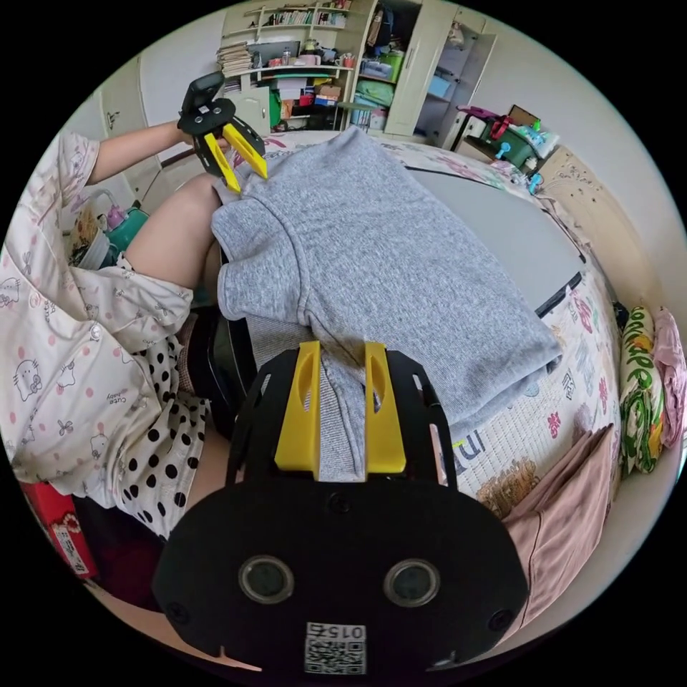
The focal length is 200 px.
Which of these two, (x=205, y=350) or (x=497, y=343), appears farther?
(x=205, y=350)

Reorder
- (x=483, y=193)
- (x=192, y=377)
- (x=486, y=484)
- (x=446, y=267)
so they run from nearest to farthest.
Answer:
(x=486, y=484), (x=446, y=267), (x=192, y=377), (x=483, y=193)

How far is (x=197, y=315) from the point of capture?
0.446m

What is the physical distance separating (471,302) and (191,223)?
52.0 centimetres

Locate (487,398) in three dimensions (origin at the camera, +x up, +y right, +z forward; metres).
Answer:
(-0.063, 0.183, 0.216)

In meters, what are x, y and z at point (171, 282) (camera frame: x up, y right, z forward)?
(0.130, -0.341, 0.298)

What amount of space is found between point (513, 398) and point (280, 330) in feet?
1.096

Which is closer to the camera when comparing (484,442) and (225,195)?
(484,442)

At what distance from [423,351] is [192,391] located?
425 millimetres

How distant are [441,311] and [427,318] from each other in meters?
0.026

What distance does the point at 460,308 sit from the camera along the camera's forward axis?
243 millimetres

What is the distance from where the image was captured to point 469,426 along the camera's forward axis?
0.213 meters

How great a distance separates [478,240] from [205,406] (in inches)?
24.11

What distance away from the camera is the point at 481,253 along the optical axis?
11.79 inches

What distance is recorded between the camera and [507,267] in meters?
0.305

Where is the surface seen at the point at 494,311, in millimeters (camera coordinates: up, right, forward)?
(53, 216, 242)

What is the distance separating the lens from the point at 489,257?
301 millimetres

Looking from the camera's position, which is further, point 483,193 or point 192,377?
point 483,193

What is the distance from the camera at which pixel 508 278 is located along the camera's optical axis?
0.941ft

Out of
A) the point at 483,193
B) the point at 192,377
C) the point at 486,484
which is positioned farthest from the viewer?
the point at 483,193

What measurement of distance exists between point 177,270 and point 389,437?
18.00 inches

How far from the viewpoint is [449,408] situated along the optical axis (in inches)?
8.20

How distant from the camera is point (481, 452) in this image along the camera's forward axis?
8.20 inches
